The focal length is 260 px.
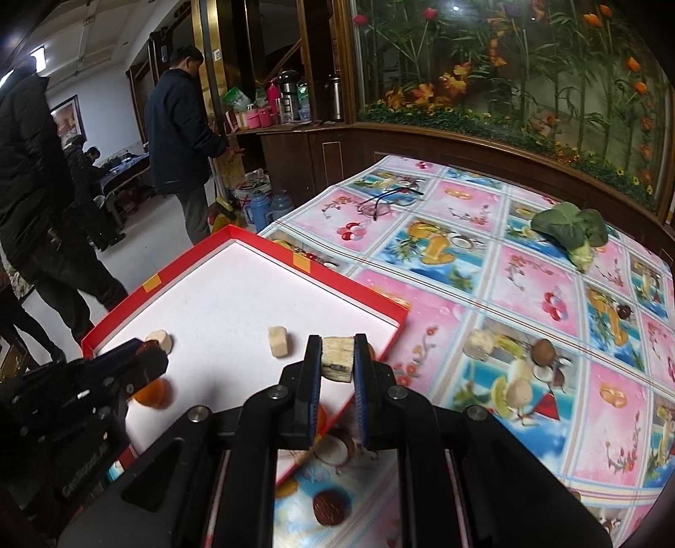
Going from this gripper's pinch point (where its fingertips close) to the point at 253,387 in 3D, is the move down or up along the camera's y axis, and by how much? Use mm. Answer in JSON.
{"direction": "down", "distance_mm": 52}

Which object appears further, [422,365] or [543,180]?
[543,180]

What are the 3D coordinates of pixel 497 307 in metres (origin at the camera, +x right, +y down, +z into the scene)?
(0.171, 0.032, 0.234)

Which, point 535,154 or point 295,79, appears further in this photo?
point 295,79

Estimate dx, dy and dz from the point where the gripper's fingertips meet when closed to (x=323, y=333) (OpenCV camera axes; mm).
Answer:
(-11, 13, 99)

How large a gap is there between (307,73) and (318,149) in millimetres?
494

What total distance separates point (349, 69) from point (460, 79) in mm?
579

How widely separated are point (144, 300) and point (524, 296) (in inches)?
17.66

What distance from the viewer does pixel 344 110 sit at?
1227 millimetres

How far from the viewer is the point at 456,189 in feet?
1.412

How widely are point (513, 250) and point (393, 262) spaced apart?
0.600ft

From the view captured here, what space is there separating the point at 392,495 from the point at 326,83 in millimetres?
1680

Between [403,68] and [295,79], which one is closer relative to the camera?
[403,68]

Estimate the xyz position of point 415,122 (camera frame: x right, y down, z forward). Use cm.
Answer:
(39.8, -76.5, 106.9)

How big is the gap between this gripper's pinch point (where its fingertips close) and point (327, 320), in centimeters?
10.9

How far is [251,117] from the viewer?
1469mm

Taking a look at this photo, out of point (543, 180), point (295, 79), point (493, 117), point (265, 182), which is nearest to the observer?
point (543, 180)

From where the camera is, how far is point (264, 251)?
306 millimetres

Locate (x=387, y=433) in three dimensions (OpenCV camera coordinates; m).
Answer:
(0.016, 0.046, 0.065)

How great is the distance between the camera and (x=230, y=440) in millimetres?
63

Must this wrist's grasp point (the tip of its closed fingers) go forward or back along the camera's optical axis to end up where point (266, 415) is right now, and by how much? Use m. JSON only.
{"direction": "back", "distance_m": 0.064}

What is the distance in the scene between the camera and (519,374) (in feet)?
0.575

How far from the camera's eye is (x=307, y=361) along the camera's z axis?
9.6cm

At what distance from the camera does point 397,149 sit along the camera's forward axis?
1.169 m

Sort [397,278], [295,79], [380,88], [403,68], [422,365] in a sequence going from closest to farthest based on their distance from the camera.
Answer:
[422,365], [397,278], [403,68], [380,88], [295,79]

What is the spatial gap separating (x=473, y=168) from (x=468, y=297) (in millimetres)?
1031

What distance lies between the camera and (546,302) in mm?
226
